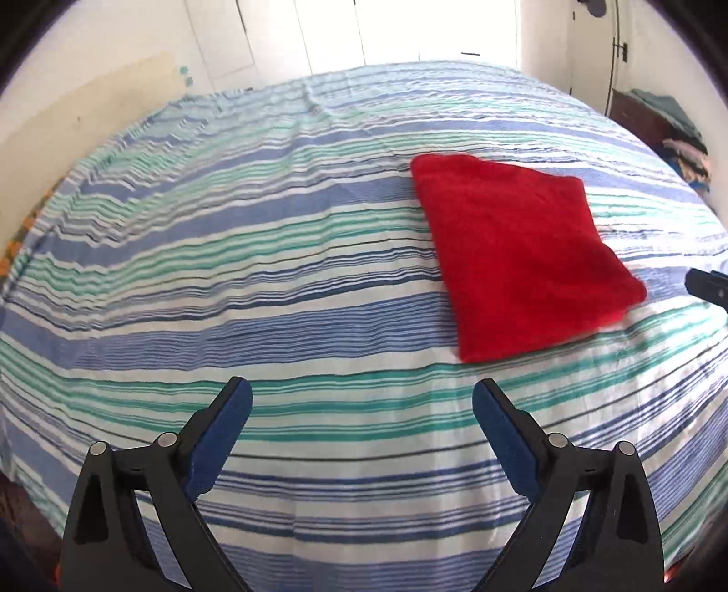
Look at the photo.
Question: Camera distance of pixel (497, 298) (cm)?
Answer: 18.6 centimeters

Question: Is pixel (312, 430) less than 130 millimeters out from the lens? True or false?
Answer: False

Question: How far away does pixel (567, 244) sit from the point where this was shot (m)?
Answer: 0.194 meters

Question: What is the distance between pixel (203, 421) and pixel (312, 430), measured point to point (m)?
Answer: 0.101 meters

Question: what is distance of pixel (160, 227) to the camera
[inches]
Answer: 14.7 inches

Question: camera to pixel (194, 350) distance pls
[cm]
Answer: 22.6 centimeters

